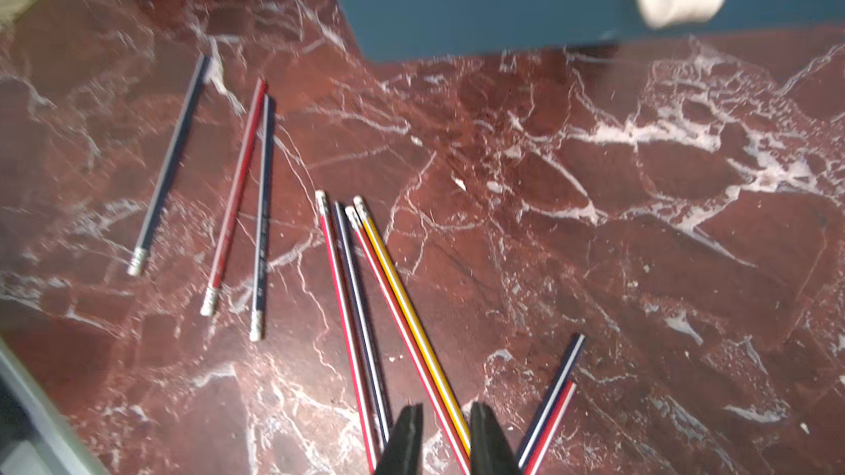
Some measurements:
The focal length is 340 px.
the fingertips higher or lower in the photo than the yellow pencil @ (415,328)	lower
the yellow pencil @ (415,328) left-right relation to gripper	left
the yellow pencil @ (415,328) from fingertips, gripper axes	left by 2.2 cm / down by 7.7 cm / forward by 12.2 cm
